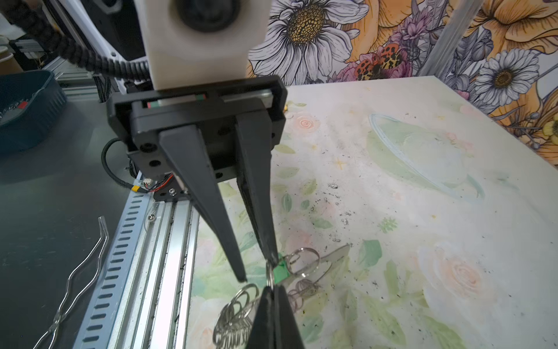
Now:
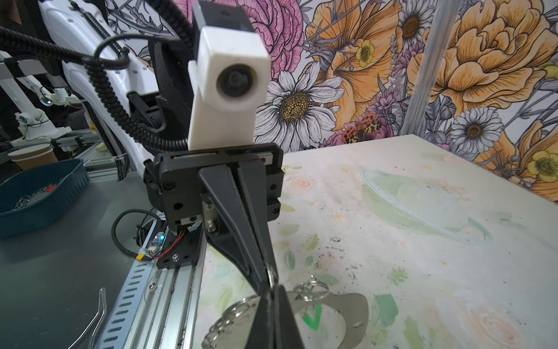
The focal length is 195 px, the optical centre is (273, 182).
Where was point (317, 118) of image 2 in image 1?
[330, 44]
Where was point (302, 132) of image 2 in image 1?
[311, 61]
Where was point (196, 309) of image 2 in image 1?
[195, 240]
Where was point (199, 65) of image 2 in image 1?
moved
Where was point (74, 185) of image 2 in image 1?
[49, 104]
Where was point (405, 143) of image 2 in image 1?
[423, 87]
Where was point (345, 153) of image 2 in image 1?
[355, 92]
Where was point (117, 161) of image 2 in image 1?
[95, 77]
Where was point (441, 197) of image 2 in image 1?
[446, 151]
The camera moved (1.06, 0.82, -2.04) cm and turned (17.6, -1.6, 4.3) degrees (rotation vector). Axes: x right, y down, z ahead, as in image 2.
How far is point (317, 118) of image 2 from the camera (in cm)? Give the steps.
In image 1: (330, 44)
Lens distortion: small, but non-square pixels can throw off triangulation
Estimated depth ≈ 68.9 cm
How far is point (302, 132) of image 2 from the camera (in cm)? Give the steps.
In image 1: (311, 61)
Lens distortion: small, but non-square pixels can throw off triangulation
Estimated depth ≈ 70.7 cm
